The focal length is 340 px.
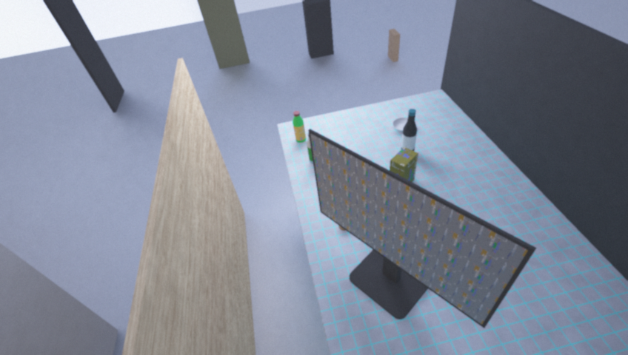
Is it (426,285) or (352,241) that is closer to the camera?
(426,285)

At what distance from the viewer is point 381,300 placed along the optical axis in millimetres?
1060

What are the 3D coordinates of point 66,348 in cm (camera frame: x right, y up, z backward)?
(-102.5, -70.9, -138.8)

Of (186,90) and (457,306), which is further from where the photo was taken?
(186,90)

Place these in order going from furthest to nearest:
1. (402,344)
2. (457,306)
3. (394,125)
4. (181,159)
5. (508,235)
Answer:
(394,125), (181,159), (402,344), (457,306), (508,235)

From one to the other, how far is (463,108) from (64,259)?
2548 mm

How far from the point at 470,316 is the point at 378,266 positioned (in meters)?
0.337

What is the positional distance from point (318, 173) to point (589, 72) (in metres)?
0.864

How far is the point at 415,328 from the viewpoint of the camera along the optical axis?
999 mm

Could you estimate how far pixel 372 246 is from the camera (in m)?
1.044

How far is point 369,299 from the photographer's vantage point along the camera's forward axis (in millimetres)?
1076

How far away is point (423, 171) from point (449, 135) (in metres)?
0.284

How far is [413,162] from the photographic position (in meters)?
1.321

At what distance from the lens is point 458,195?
133.6cm

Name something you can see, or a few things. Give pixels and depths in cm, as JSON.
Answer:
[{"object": "bottle", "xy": [409, 131], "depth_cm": 142.3}, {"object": "box", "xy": [404, 163], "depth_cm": 128.0}, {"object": "monitor", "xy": [414, 237], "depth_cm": 85.0}]

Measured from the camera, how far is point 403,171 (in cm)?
128.9

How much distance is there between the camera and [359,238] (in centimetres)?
107.6

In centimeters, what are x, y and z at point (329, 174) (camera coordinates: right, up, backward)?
(4.4, 1.0, -98.0)
